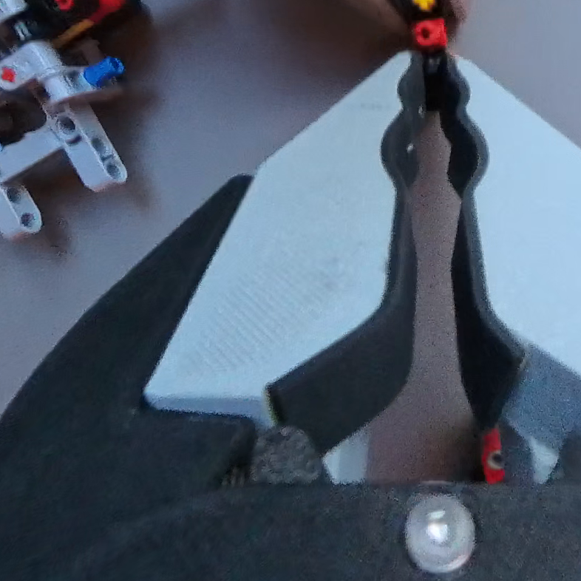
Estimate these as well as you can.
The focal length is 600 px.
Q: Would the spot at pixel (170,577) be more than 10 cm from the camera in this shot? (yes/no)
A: No
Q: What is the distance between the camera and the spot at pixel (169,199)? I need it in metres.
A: Around 0.190 m
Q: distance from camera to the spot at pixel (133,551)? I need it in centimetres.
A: Around 6.1 cm
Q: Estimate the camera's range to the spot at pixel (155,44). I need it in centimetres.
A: Around 17.2 cm
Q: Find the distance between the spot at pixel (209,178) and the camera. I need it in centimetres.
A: Around 18.3 cm
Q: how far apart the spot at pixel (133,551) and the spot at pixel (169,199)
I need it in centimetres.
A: Around 14.1 cm
